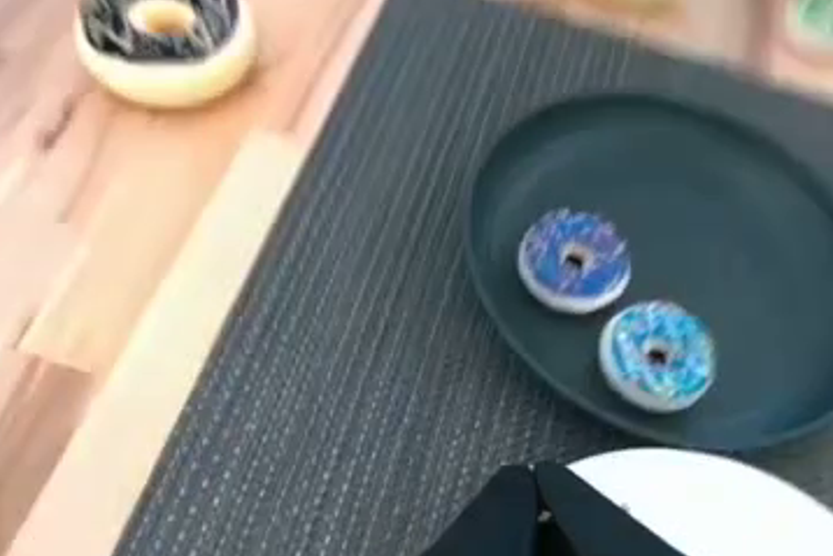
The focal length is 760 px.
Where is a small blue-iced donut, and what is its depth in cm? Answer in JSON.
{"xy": [573, 250], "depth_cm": 33.6}
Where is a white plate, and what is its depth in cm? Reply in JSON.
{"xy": [745, 524], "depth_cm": 29.5}
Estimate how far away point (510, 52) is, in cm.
42.8
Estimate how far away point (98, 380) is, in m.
0.29
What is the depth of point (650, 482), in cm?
29.1
